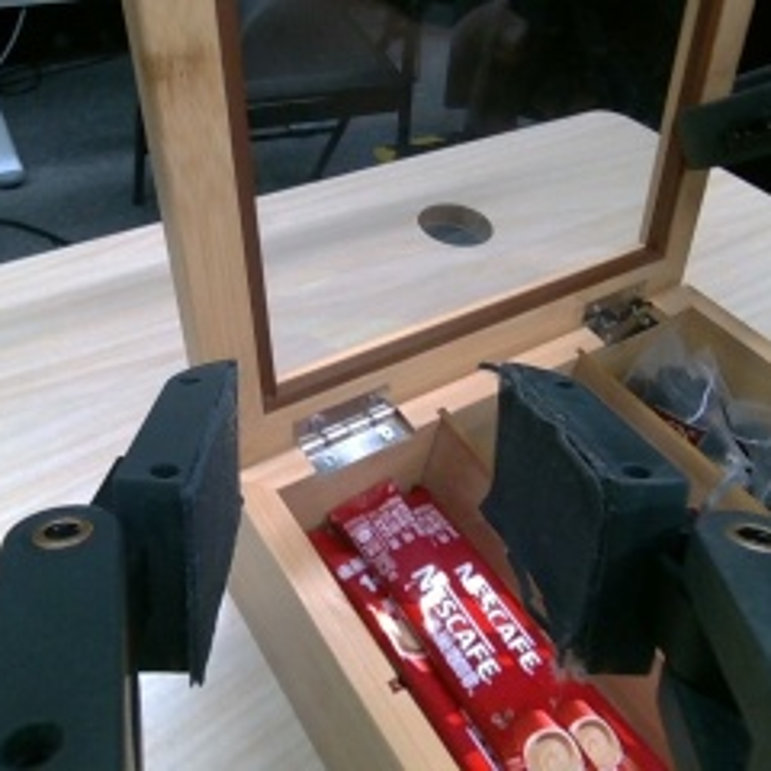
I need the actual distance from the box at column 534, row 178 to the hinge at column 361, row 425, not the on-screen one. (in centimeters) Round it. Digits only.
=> 11
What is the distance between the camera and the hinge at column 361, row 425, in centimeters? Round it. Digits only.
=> 24
